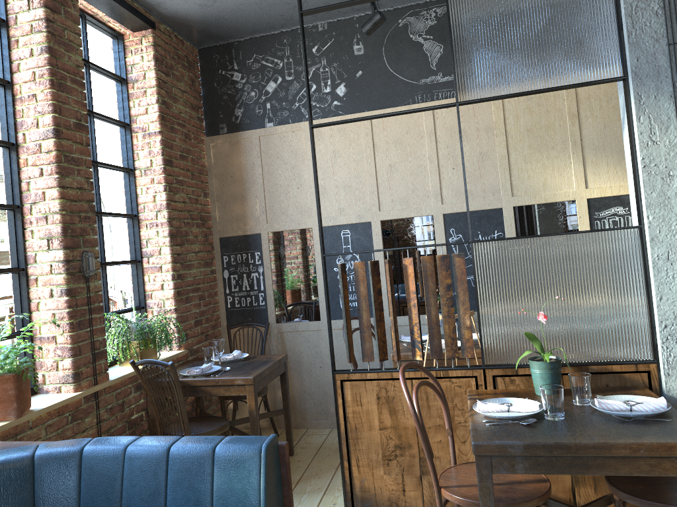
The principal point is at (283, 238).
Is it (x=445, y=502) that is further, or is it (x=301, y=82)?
(x=301, y=82)

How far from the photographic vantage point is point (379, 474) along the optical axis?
288 centimetres

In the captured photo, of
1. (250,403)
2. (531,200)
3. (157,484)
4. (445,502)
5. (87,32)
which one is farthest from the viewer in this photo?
(531,200)

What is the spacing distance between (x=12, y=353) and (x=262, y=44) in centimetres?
329

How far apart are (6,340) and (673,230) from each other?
3.20 meters

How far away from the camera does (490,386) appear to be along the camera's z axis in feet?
8.95

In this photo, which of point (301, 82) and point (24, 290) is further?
point (301, 82)

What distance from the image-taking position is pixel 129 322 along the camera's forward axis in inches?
154

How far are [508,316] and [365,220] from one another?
6.64 feet

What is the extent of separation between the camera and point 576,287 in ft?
8.71

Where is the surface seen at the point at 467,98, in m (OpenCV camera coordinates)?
(0.88, -0.67, 2.79)

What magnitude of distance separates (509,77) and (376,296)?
1215mm

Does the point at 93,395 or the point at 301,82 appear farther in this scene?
the point at 301,82

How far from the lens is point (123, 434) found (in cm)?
348

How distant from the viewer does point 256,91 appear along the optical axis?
4944mm

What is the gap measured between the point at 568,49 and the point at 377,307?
4.87 feet

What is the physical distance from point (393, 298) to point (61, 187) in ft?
6.06

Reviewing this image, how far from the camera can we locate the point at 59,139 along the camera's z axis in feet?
10.3

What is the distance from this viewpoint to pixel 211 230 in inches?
197

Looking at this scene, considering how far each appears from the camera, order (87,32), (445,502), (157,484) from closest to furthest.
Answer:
(157,484) < (445,502) < (87,32)

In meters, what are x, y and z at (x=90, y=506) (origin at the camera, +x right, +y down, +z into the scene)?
(-0.67, 0.93, 2.02)

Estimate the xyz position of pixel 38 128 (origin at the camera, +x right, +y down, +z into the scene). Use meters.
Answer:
(-1.33, -0.60, 3.15)

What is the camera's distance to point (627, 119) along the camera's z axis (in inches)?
103
